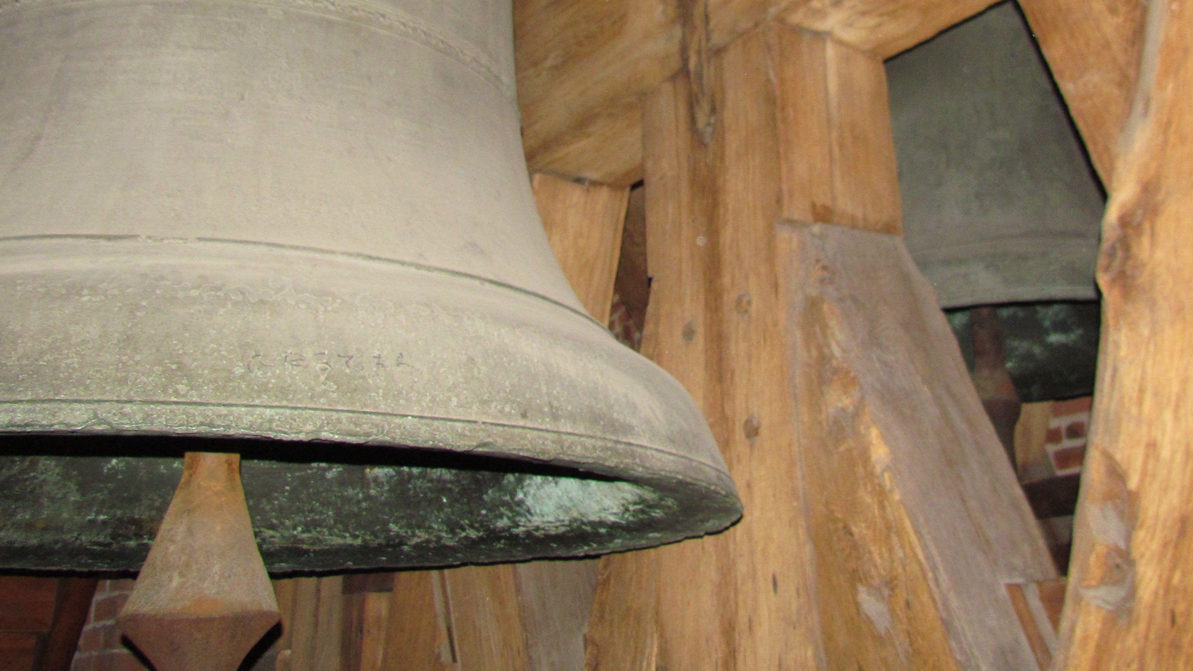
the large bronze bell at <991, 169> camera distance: 300cm
